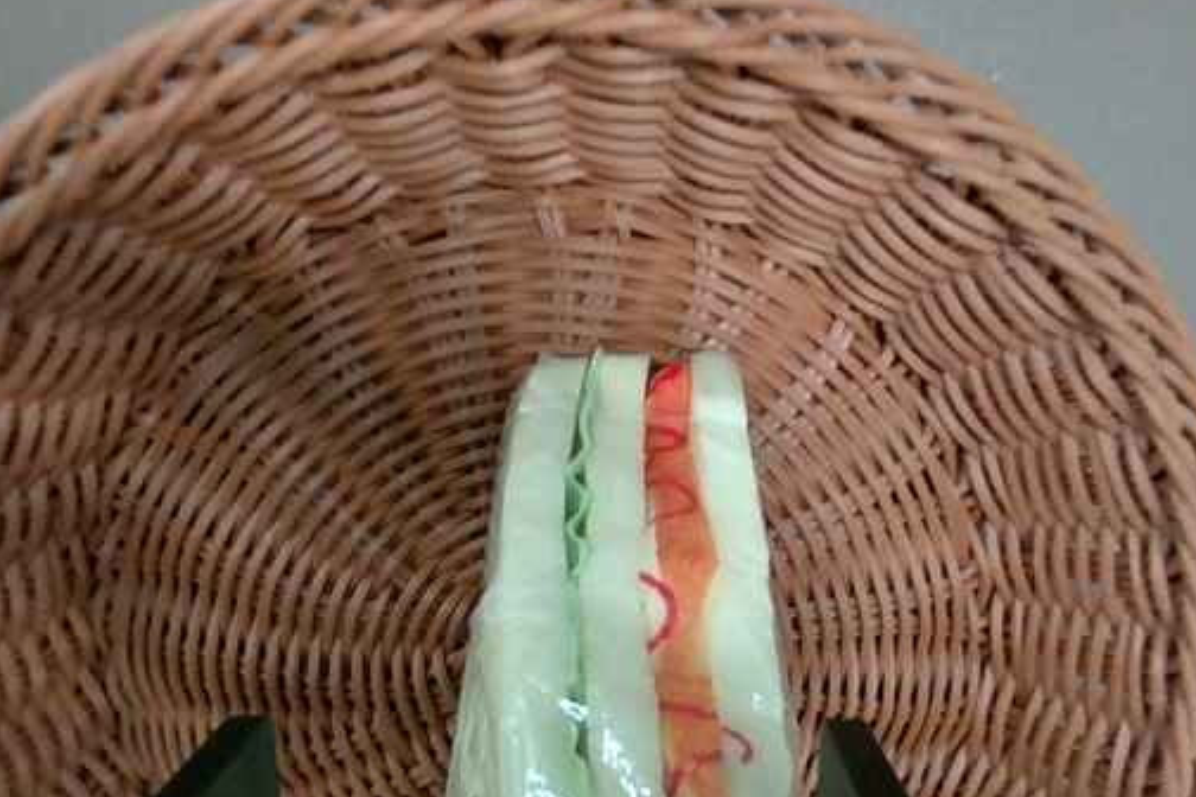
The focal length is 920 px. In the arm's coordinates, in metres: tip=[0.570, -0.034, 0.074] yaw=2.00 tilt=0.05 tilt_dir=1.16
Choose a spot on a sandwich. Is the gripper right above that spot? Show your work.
Sandwich: at (630, 689)
Where the gripper would land: (555, 733)
Gap right in the image ≈ 0.013 m
Gap up in the image ≈ 0.013 m
Image right, in the arm's axes = (cos(yaw), sin(yaw)) = (cos(2.00), sin(2.00)) = (-0.416, 0.909)
Image up, in the arm's axes = (-sin(yaw), cos(yaw)) = (-0.909, -0.416)
Move = gap right * image right + gap up * image up = 0.013 * (-0.416, 0.909) + 0.013 * (-0.909, -0.416) = (-0.017, 0.006) m
Goal = tip + move = (0.570, -0.034) + (-0.017, 0.006) = (0.553, -0.028) m
Length of the move = sqrt((-0.017)^2 + 0.006^2) = 0.018 m
Lined up (within 0.02 m)? 0.018 < 0.02, so yes
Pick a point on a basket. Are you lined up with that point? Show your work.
Basket: at (214, 454)
Where the gripper would land: (555, 733)
Gap right in the image ≈ -0.079 m
Gap up in the image ≈ 0.038 m
Image right, in the arm's axes = (cos(yaw), sin(yaw)) = (cos(2.00), sin(2.00)) = (-0.416, 0.909)
Image up, in the arm's axes = (-sin(yaw), cos(yaw)) = (-0.909, -0.416)
Move = gap right * image right + gap up * image up = -0.079 * (-0.416, 0.909) + 0.038 * (-0.909, -0.416) = (-0.002, -0.088) m
Goal = tip + move = (0.570, -0.034) + (-0.002, -0.088) = (0.568, -0.122) m
Length of the move = sqrt((-0.002)^2 + (-0.088)^2) = 0.088 m
Lined up (within 0.02 m)? 0.088 >= 0.02, so no
